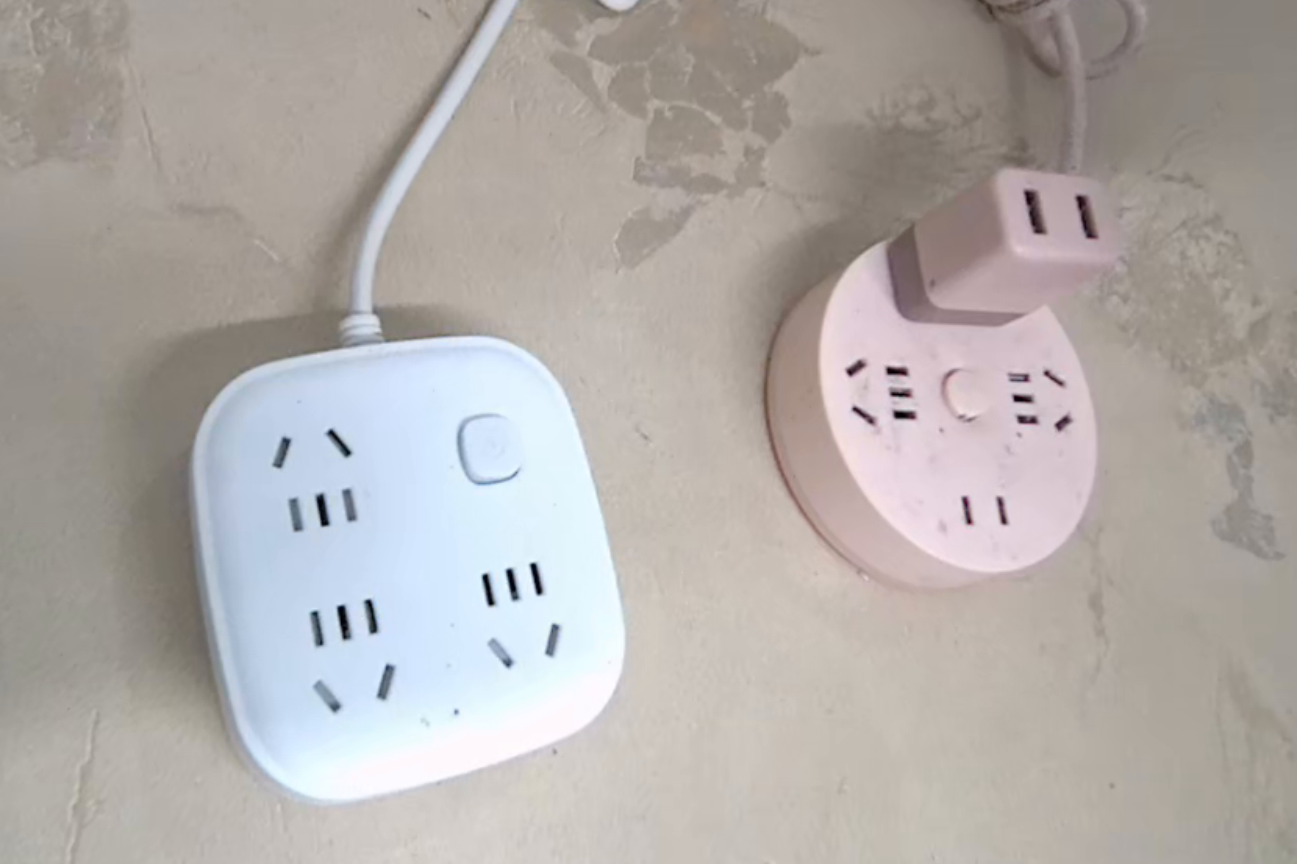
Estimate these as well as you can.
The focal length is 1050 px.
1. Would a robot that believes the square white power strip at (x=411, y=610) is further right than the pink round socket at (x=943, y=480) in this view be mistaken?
yes
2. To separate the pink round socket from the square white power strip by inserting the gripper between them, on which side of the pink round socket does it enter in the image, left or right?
left
